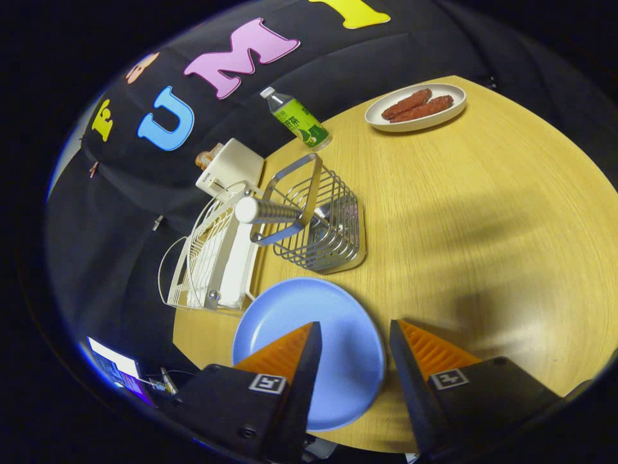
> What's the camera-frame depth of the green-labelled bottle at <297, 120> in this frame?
372 millimetres
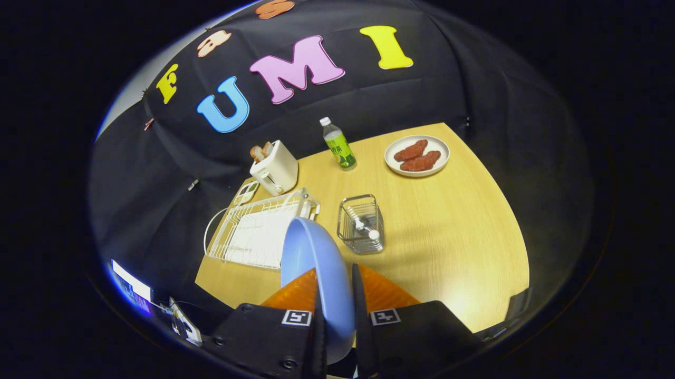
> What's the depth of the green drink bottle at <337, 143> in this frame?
484 millimetres
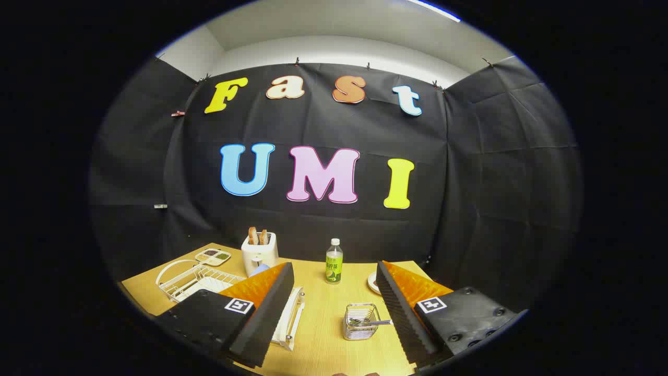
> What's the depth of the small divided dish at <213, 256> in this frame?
570 millimetres
